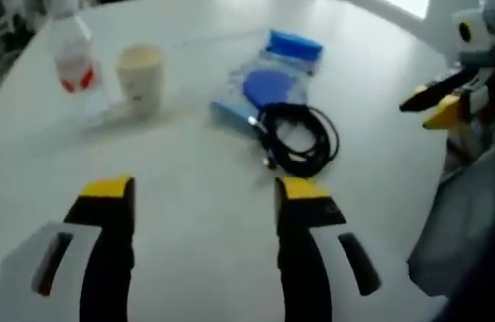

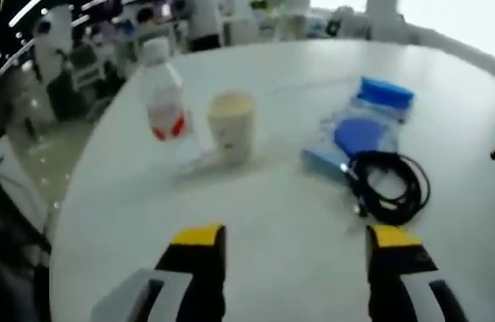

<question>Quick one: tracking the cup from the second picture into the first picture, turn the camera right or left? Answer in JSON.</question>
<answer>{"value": "left"}</answer>
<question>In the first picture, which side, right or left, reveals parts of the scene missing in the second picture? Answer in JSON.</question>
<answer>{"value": "right"}</answer>
